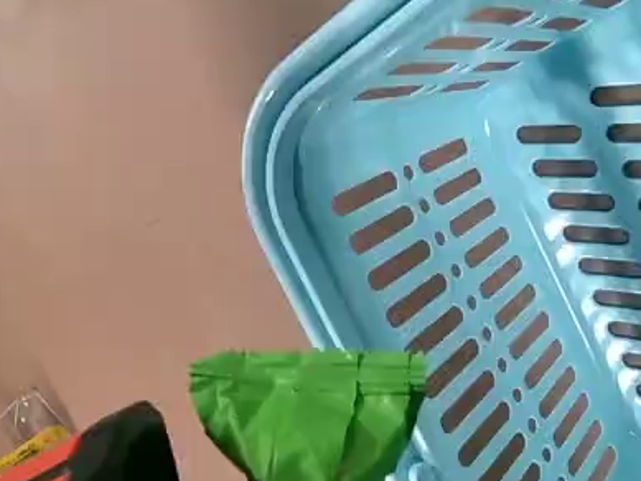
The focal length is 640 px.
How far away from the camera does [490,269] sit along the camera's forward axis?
32.9 cm

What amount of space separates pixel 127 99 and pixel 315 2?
21.9 centimetres

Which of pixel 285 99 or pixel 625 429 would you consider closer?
pixel 285 99

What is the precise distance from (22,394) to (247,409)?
2.957 ft

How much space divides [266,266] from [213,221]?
6.3cm

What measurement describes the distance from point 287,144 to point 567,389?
0.22 metres

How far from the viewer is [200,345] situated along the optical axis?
626 millimetres

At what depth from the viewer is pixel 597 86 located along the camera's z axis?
33.7 centimetres

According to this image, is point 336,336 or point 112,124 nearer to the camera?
point 336,336

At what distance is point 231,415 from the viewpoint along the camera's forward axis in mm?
137

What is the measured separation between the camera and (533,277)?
353mm

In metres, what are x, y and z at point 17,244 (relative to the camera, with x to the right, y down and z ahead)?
(-0.360, 0.006, 0.772)

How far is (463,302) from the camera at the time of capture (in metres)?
0.31

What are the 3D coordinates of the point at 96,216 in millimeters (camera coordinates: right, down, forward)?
(-226, -23, 658)

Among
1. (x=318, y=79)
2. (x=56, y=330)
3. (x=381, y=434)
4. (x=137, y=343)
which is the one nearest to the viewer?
(x=381, y=434)

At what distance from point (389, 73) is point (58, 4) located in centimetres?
44.4

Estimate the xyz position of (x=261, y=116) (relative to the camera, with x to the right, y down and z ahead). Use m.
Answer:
(-0.022, -0.047, 0.249)

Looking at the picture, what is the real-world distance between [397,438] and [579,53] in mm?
276

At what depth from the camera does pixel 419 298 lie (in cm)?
28.8

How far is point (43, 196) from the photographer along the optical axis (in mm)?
703

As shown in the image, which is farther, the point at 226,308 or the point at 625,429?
the point at 226,308

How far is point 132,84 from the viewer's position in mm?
562

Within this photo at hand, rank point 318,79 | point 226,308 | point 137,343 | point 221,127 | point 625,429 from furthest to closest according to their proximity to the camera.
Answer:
point 137,343
point 226,308
point 221,127
point 625,429
point 318,79
